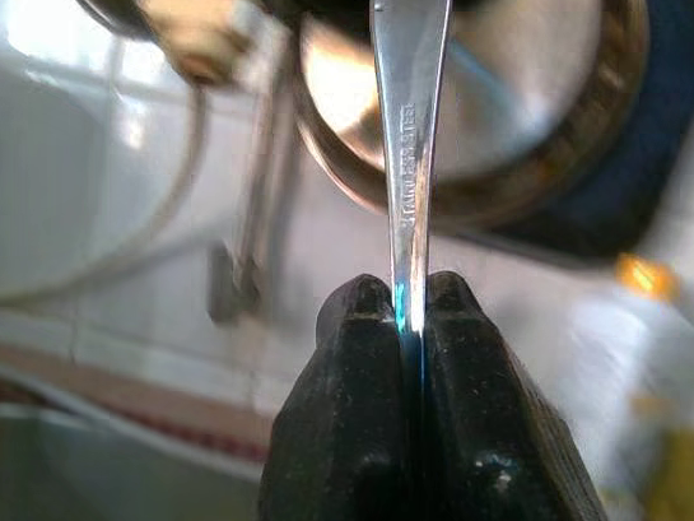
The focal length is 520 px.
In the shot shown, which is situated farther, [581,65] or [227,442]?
[227,442]

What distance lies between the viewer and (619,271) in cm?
42.0

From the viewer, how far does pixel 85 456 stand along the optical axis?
1.396 ft

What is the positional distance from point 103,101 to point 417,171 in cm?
47.9

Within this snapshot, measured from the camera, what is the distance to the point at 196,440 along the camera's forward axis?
0.428 m

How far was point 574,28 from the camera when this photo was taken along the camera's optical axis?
0.346 metres

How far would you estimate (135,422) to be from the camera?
0.432 metres

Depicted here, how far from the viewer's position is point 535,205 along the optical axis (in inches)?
15.82

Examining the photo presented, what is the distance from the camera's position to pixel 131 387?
48.8 centimetres

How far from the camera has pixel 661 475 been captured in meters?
0.433

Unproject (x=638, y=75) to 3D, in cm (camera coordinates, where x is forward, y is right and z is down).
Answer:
(37.4, 21.4, -13.5)

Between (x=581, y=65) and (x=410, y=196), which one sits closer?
(x=410, y=196)

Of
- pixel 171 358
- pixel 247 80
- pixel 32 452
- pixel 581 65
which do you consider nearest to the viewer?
pixel 247 80

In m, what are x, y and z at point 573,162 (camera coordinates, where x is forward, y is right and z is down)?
(0.378, 0.168, -0.073)

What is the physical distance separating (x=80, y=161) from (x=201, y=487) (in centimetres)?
31.9

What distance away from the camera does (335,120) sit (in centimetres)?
40.3

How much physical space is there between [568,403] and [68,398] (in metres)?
0.415

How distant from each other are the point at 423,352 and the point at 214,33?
245 millimetres

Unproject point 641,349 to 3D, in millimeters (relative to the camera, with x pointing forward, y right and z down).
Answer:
(360, 209, 63)

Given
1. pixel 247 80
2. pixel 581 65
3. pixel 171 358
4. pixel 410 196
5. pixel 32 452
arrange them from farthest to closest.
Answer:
1. pixel 171 358
2. pixel 32 452
3. pixel 581 65
4. pixel 247 80
5. pixel 410 196

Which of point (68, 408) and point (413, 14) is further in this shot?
point (68, 408)

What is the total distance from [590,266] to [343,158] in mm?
228

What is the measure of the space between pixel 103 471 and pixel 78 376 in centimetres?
10.5
